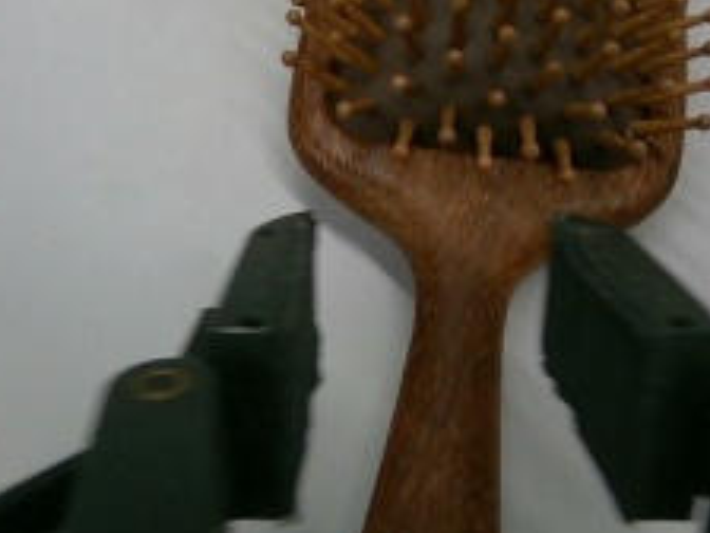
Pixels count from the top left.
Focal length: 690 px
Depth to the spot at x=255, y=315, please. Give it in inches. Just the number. 3.0
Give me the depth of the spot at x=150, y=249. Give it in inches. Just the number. 6.0
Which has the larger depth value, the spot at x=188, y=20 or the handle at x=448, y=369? spot at x=188, y=20
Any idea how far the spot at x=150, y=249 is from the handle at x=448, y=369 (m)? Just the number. 0.070
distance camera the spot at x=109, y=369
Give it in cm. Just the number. 14.4
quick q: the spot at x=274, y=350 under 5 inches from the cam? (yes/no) yes
